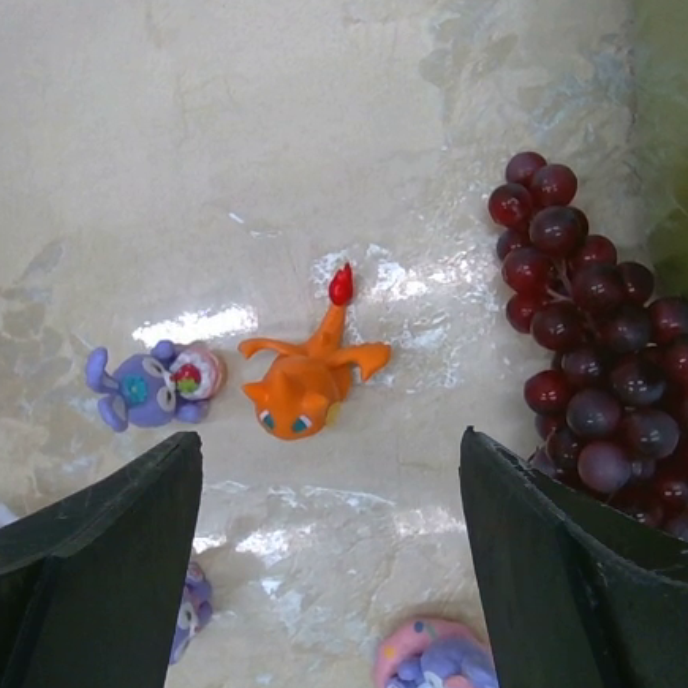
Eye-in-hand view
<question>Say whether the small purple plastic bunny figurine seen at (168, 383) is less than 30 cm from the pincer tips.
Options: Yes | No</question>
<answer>Yes</answer>
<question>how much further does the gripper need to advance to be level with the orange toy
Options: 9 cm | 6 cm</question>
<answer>9 cm</answer>
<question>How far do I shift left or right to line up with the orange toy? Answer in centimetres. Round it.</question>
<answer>1 cm left.</answer>
